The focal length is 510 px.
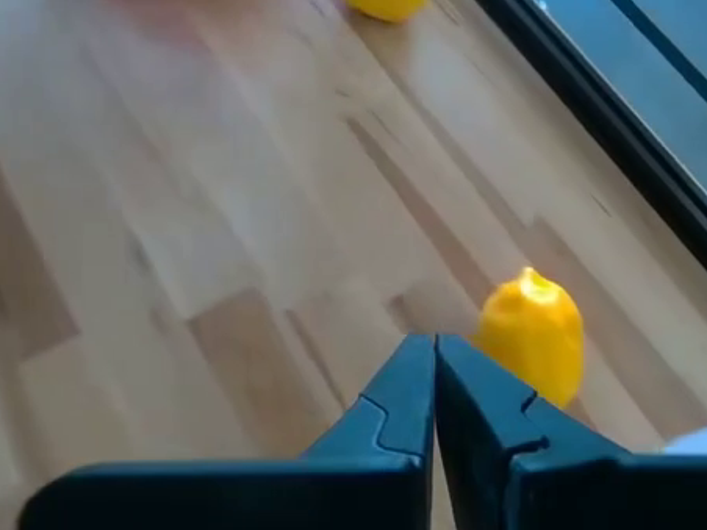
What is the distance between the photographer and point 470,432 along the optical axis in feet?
0.24

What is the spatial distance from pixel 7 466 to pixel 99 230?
115 millimetres

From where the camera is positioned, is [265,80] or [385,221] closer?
[385,221]

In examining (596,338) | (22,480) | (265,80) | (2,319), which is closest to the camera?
(22,480)

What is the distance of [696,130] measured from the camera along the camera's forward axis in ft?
4.79

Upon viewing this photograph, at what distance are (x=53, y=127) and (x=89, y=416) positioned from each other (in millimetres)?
162

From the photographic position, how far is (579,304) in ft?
0.92

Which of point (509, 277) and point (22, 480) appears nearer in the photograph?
point (22, 480)

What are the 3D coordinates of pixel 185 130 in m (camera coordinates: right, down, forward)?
(-0.096, -0.077, 0.300)

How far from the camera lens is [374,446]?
0.199ft

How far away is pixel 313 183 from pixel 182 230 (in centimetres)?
7.6

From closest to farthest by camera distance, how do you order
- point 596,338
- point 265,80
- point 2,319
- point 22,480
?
point 22,480 → point 2,319 → point 596,338 → point 265,80

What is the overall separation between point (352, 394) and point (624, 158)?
22.8 centimetres

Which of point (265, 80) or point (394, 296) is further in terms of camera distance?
point (265, 80)

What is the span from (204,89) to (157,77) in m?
0.03

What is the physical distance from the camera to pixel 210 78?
31.5 cm

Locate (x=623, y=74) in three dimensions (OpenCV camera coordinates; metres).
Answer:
(0.841, -0.595, 1.518)

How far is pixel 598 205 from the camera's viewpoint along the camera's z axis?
305 millimetres

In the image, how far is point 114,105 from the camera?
302 millimetres

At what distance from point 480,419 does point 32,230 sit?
273 millimetres

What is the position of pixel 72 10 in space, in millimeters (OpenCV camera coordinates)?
(-172, -157, 325)

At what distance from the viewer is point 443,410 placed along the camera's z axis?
8.7 cm

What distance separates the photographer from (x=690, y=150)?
1427 mm
